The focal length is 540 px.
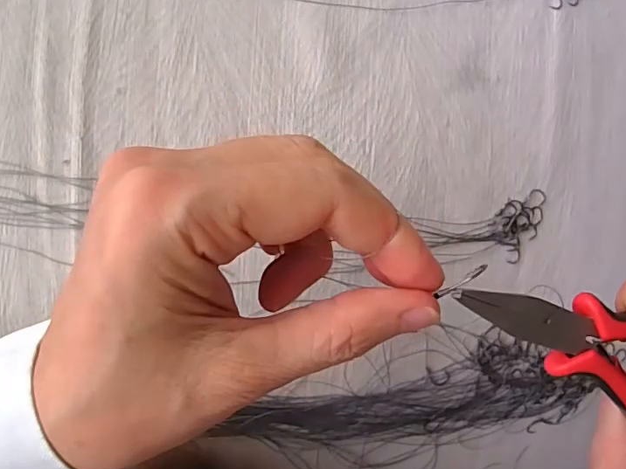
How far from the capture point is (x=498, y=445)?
28.3 centimetres

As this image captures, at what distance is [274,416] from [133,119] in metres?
0.158

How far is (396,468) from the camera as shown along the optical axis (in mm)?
275

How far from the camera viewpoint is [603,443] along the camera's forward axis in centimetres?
15.3

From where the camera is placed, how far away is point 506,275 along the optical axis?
0.875ft

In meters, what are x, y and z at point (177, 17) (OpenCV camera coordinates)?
(-0.062, -0.097, 0.223)

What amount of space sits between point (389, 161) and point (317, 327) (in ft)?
0.446

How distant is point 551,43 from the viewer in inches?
9.75

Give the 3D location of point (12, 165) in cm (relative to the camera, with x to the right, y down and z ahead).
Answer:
(-14.1, -3.2, 22.3)

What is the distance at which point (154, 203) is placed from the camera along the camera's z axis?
0.350 feet

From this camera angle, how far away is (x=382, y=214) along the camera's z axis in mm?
127

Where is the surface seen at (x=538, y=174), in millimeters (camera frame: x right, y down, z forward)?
(116, -31, 260)

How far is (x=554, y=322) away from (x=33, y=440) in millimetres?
145

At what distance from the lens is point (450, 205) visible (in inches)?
10.06

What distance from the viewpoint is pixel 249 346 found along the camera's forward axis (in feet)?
0.409
